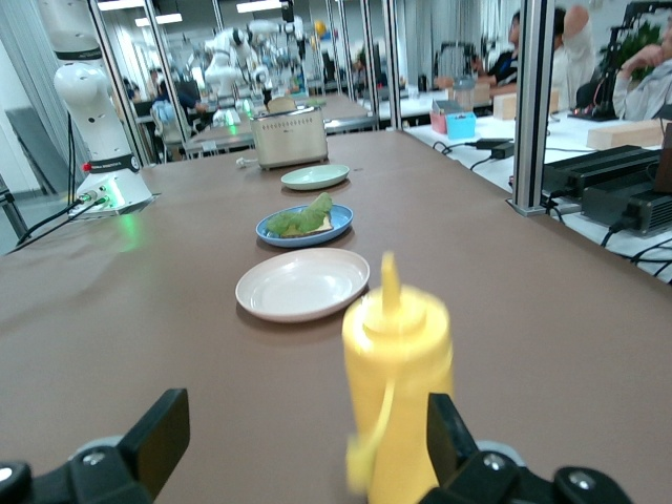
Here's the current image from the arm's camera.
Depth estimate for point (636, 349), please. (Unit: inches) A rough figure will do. 16 inches or so.
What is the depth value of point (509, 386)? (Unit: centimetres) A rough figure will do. About 39 centimetres.
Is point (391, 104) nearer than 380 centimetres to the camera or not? yes
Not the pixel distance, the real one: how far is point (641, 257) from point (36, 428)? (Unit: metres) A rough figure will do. approx 0.78 metres
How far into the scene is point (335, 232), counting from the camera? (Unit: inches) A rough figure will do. About 30 inches.
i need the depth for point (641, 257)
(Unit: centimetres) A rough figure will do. Its depth is about 57 centimetres.
